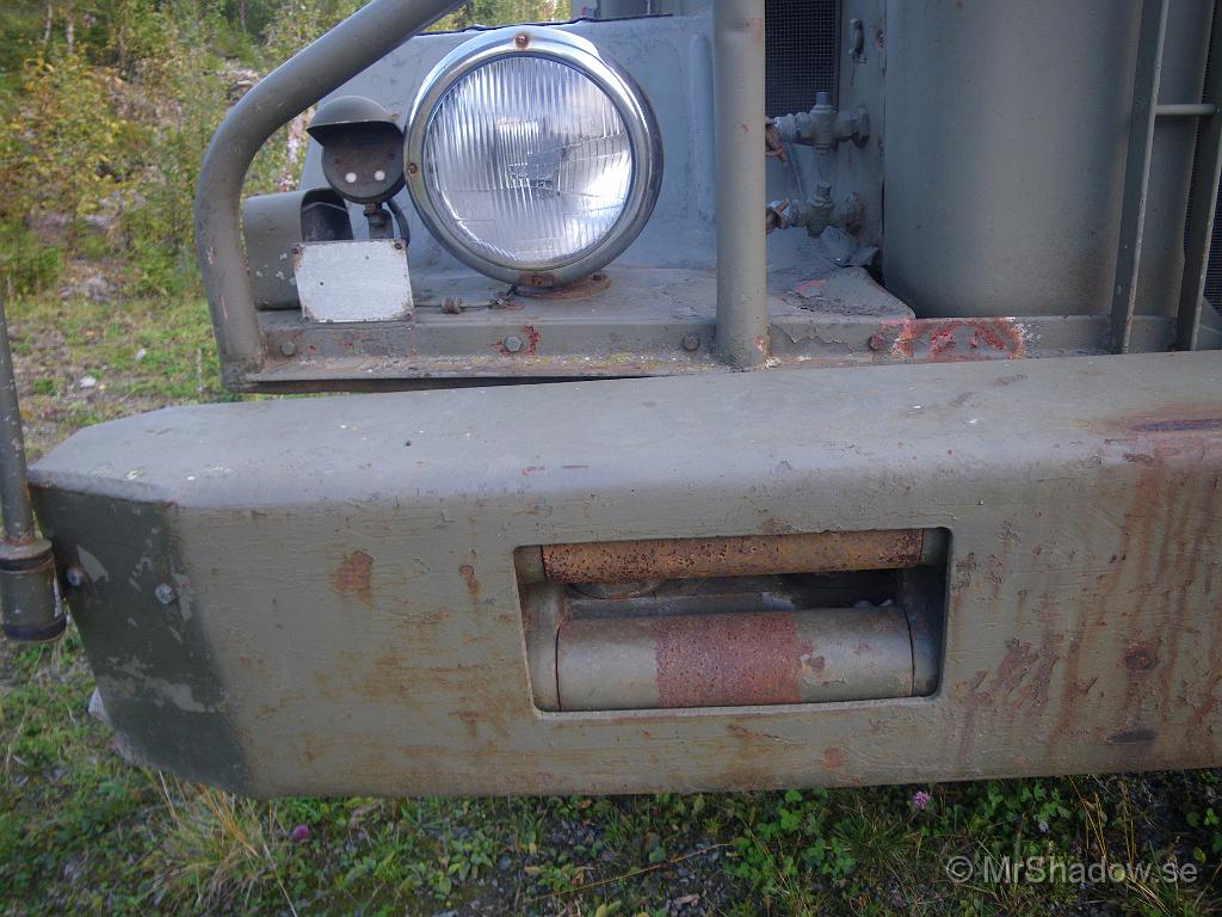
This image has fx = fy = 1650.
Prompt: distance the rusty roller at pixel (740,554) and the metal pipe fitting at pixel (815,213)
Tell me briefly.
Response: Straight line: 0.47 metres.

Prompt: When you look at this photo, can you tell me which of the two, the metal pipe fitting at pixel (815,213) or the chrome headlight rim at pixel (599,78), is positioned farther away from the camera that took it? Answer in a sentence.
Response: The metal pipe fitting is deeper.

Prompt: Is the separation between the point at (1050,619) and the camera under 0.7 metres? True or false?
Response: false

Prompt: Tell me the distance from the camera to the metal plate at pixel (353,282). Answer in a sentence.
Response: The depth is 1.33 metres.

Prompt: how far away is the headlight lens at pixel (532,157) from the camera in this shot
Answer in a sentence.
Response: Its depth is about 1.28 metres.

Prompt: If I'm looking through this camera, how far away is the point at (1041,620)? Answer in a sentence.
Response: The depth is 1.11 metres.

